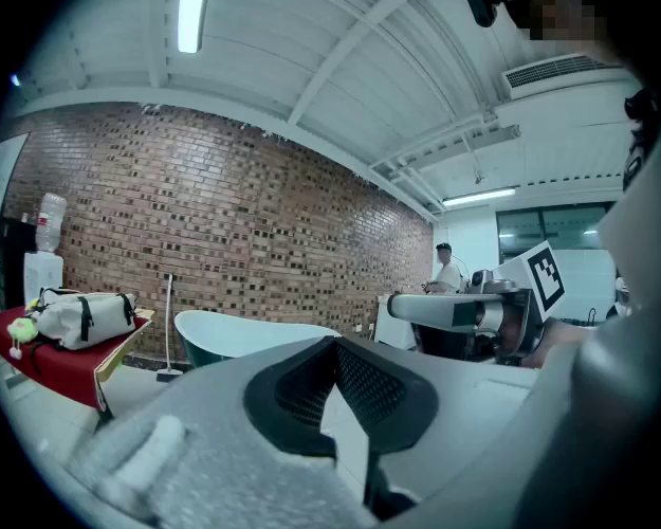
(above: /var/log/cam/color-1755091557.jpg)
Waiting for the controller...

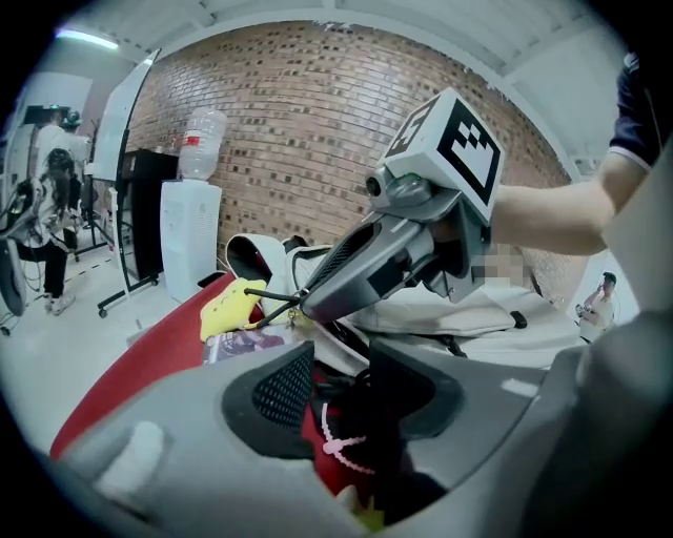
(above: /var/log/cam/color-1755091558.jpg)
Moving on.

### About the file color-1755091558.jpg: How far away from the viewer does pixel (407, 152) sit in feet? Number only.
0.3

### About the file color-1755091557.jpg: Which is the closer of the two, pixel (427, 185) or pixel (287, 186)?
pixel (287, 186)

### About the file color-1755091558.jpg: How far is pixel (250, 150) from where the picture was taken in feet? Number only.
2.8

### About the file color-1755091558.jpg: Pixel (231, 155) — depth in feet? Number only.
2.9

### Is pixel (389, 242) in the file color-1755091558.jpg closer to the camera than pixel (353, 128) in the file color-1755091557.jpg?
Yes

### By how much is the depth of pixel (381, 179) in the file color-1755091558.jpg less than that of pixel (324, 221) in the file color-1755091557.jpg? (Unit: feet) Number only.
5.3

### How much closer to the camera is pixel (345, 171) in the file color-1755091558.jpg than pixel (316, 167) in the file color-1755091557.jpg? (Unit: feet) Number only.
2.4

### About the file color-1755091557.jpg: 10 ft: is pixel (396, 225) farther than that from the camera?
No

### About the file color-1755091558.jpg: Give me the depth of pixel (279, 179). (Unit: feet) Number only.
3.1

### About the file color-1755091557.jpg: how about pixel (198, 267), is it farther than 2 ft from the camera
Yes

